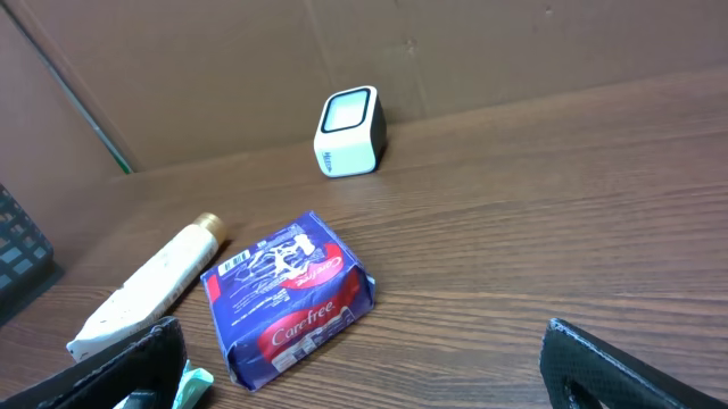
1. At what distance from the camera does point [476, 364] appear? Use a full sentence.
From the lens, point [476, 364] is about 25.5 cm away.
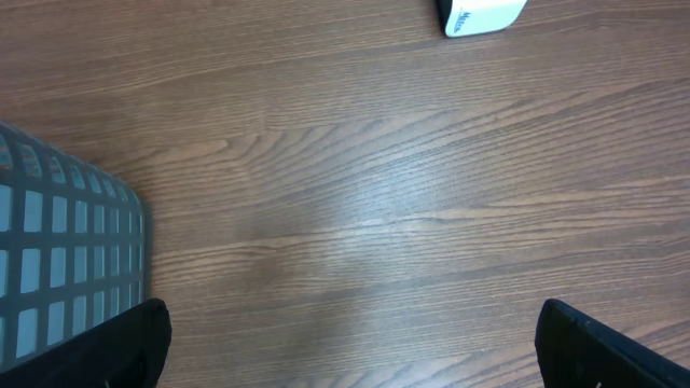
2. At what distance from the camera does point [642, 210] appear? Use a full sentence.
From the lens, point [642, 210] is about 41.2 cm away.
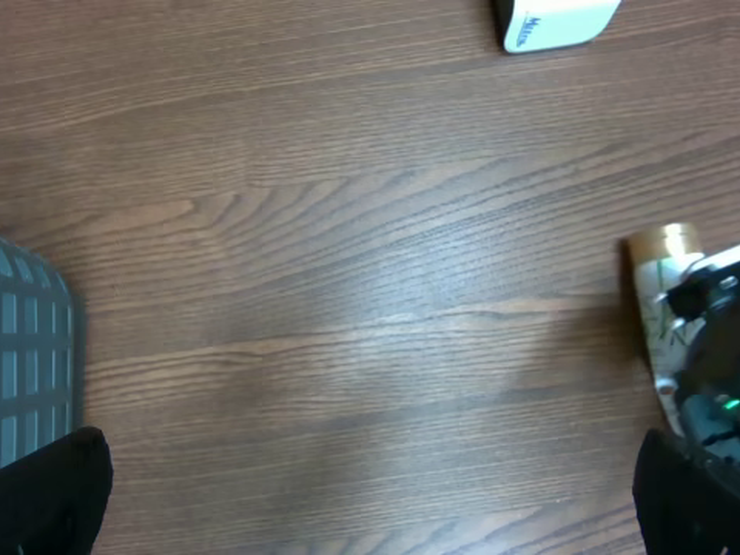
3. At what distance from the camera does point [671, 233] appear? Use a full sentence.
From the lens, point [671, 233] is about 37.9 cm away.
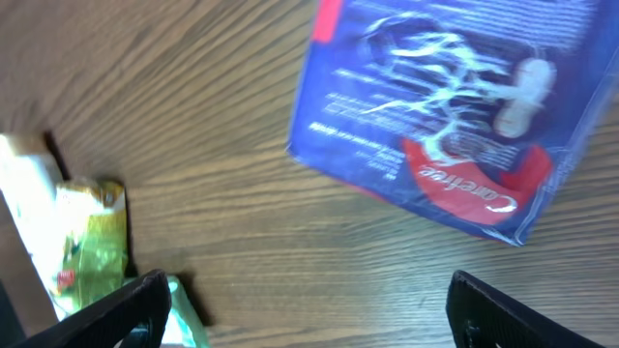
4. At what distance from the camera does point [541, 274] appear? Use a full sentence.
From the lens, point [541, 274] is about 19.0 cm away.
